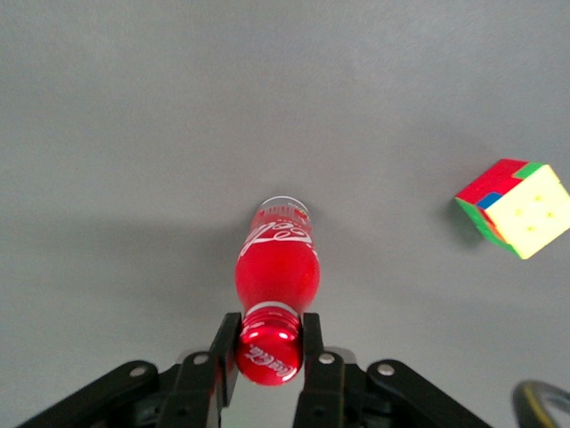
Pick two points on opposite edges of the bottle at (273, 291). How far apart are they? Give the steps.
Actual size ≈ 4.5 cm
Edge pixels: (237, 291), (316, 291)
Size in the image = 316 − 237 = 79 px
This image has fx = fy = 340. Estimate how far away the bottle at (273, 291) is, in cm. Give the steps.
Depth = focal length × actual size ÷ size in the image = 340 × 4.5 ÷ 79 = 19.4 cm
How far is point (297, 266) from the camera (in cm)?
19.5
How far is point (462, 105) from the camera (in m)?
0.302
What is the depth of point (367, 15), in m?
0.283
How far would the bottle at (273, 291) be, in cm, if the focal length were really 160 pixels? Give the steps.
Depth = focal length × actual size ÷ size in the image = 160 × 4.5 ÷ 79 = 9.1 cm
